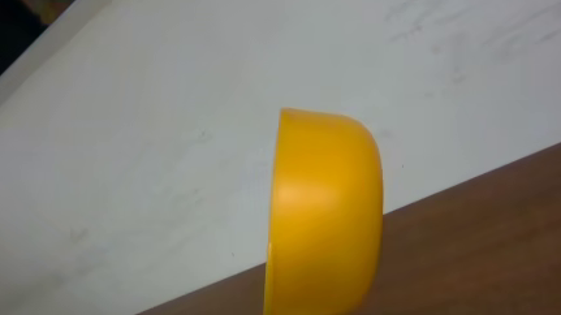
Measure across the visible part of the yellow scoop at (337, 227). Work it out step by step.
Physical span ≈ 2.6 cm
Edge pixels: (269, 223), (381, 231)
Span in the image = √((381 − 269)² + (231 − 223)²) = 112 px
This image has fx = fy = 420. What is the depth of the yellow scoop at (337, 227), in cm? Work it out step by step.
Distance from the camera = focal length × physical span ÷ span in the image = 420 × 2.6 ÷ 112 = 9.8 cm
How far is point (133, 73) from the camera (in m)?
0.463
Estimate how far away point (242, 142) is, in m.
0.493
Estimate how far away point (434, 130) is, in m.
0.449
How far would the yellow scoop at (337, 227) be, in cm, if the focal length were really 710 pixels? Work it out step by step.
Distance from the camera = focal length × physical span ÷ span in the image = 710 × 2.6 ÷ 112 = 16.5 cm
